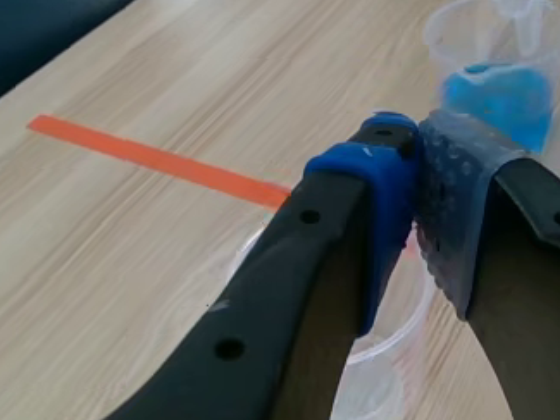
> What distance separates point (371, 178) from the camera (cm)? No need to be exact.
roughly 8 cm
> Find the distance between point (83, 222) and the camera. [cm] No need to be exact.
roughly 49 cm
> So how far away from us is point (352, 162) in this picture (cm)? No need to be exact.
roughly 8 cm
